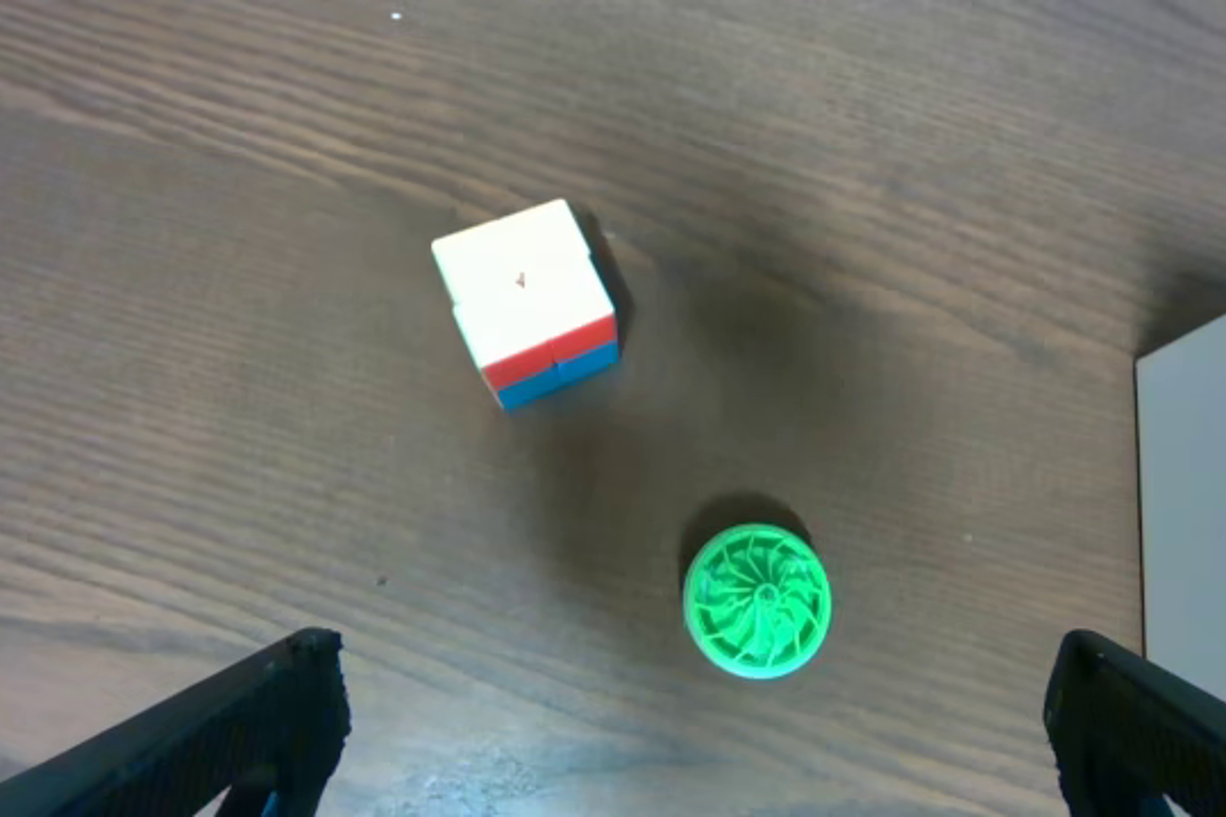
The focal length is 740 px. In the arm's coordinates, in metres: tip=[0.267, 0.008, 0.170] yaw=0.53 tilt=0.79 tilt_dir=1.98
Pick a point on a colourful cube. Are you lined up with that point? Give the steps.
Colourful cube: at (516, 268)
Going straight down, the gripper lands at: (623, 661)
Error right in the picture ≈ -0.042 m
Error up in the picture ≈ 0.126 m
Picture right, in the arm's axes = (cos(yaw), sin(yaw)) = (cos(0.53), sin(0.53)) = (0.863, 0.506)
Picture up, in the arm's axes = (-sin(yaw), cos(yaw)) = (-0.506, 0.863)
Move = error right × picture right + error up × picture up = -0.042 × (0.863, 0.506) + 0.126 × (-0.506, 0.863) = (-0.100, 0.087) m
Target = tip + move = (0.267, 0.008) + (-0.100, 0.087) = (0.167, 0.095) m
Distance to move = √((-0.100)² + 0.087²) = 0.133 m
Lined up (within 0.02 m)? 0.133 ≥ 0.02, so no
